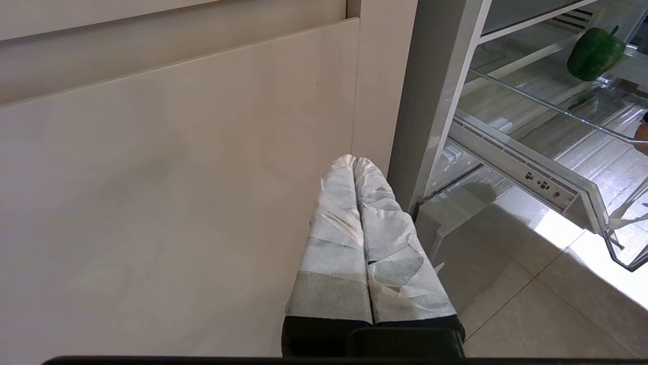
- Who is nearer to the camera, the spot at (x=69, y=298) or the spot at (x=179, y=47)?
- The spot at (x=179, y=47)
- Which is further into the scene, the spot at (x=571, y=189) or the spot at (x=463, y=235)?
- The spot at (x=463, y=235)
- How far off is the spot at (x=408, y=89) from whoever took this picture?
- 0.373 metres
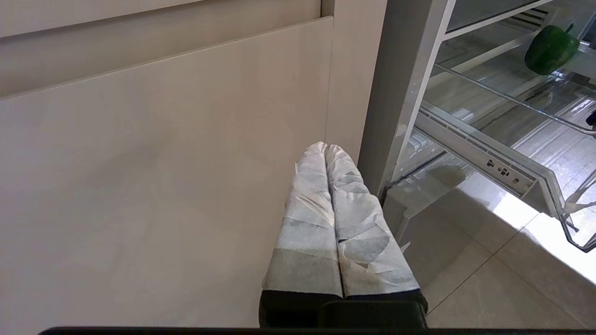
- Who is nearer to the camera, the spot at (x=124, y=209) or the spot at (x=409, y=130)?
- The spot at (x=124, y=209)
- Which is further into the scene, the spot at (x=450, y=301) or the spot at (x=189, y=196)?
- The spot at (x=450, y=301)
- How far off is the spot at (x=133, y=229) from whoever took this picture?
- 0.239 metres
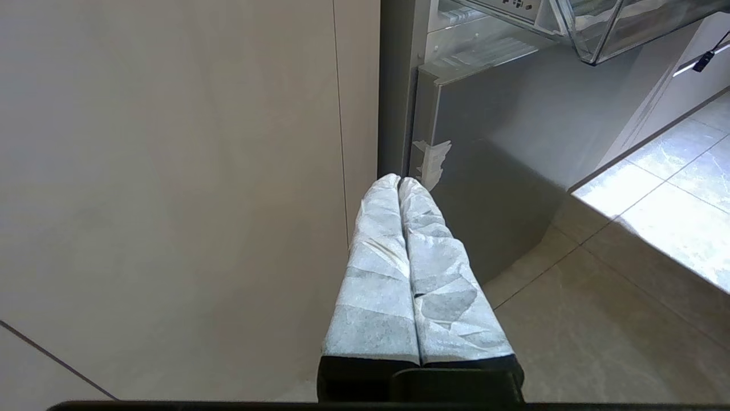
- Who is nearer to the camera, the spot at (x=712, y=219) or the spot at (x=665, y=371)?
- The spot at (x=665, y=371)
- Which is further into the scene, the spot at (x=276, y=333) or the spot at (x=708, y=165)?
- The spot at (x=708, y=165)
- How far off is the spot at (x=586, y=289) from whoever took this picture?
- 1.038 metres
